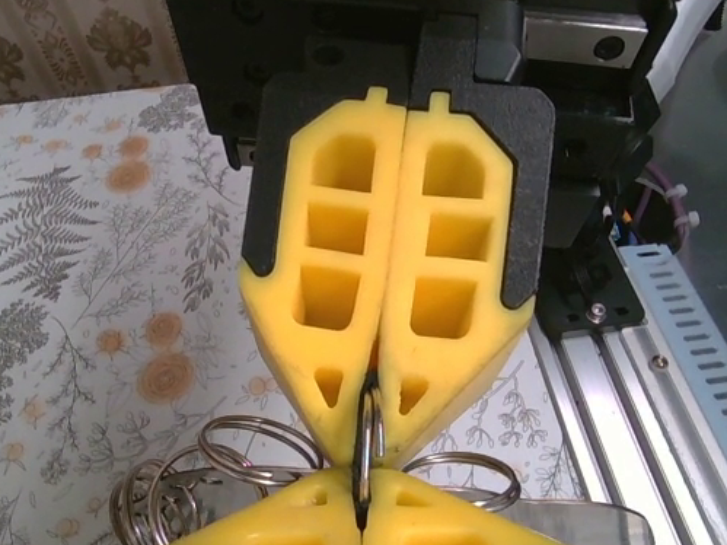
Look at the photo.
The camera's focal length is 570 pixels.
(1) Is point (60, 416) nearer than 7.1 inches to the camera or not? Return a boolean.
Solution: false
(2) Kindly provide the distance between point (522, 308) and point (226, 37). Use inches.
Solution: I get 3.2 inches.
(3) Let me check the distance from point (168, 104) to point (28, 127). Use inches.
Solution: Roughly 5.5 inches in a straight line.
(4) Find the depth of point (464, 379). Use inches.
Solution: Around 3.7 inches.
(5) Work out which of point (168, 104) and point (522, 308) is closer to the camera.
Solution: Point (522, 308), by the look of it.
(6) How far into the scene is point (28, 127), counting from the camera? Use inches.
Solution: Depth: 22.1 inches.
